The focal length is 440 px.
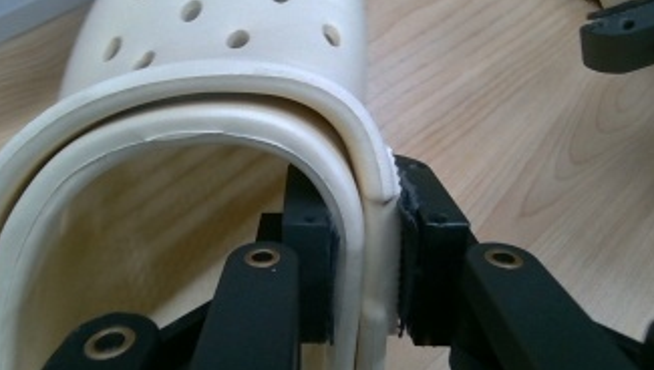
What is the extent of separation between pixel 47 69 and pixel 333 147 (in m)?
0.16

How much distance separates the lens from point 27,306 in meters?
0.09

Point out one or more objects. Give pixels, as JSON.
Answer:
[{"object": "clog", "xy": [218, 55]}]

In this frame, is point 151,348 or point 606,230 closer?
point 151,348

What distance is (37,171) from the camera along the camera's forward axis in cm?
7.9

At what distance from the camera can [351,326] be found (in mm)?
87

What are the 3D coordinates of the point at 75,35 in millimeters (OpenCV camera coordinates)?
(-110, -65, 186)

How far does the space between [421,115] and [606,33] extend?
0.09m

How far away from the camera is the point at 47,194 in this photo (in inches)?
3.09

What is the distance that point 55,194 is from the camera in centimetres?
7.9

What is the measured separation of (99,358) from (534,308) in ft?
0.19

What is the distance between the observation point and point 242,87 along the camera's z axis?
3.12 inches

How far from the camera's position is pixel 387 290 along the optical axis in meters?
0.09

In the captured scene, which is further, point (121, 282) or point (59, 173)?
point (121, 282)

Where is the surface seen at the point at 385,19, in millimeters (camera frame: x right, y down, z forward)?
(30, -87, 229)

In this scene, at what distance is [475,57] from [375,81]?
0.203 ft

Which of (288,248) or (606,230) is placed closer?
(288,248)

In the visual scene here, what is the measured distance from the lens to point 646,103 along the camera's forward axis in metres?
0.25
